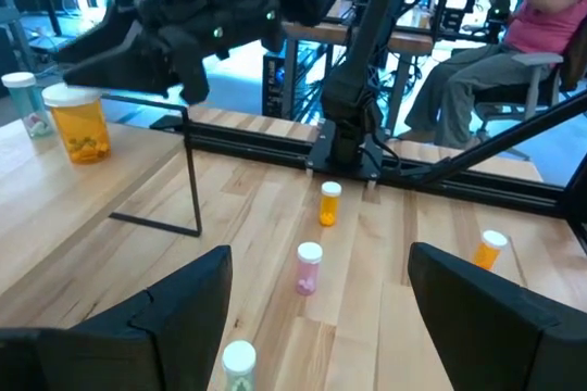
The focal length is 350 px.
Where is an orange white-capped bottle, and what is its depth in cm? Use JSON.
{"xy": [332, 189], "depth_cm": 48.2}
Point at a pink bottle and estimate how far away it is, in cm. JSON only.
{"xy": [310, 251], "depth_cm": 38.0}
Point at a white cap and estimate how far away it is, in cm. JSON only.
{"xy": [63, 96], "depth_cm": 30.1}
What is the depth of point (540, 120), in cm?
49.0
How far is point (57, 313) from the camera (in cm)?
36.9
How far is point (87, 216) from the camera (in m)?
0.275
